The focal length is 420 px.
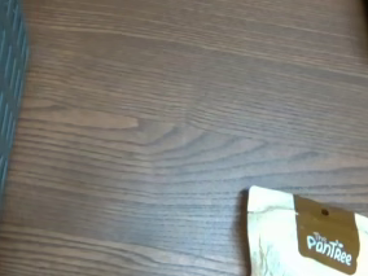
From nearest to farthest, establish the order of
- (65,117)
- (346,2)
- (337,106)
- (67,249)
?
(67,249)
(65,117)
(337,106)
(346,2)

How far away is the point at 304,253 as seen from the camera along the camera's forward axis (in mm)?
362

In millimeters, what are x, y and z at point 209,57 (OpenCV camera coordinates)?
(26, -83, 444)

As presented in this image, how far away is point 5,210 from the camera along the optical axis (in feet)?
1.237

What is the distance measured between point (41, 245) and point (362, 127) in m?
0.342

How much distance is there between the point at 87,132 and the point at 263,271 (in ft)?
0.685

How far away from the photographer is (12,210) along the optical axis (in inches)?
14.87

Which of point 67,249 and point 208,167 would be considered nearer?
point 67,249

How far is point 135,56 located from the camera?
0.433 m

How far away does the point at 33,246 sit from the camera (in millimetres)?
373

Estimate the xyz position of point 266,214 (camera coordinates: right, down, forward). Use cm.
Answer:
(7.4, 7.0, 38.3)

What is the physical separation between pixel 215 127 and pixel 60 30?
0.609ft

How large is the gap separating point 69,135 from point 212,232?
0.544ft

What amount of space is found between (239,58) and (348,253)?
219 millimetres

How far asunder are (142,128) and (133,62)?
7.0 centimetres

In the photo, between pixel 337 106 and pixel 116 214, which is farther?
pixel 337 106

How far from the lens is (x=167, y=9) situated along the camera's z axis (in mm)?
451

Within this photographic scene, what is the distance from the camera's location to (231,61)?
0.446 m

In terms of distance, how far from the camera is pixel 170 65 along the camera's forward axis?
1.429ft

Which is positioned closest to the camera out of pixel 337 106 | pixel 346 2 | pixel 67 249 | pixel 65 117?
pixel 67 249

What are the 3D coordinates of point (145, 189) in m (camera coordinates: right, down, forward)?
(-0.037, 0.050, 0.401)

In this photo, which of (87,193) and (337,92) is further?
(337,92)

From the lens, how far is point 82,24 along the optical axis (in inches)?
17.06
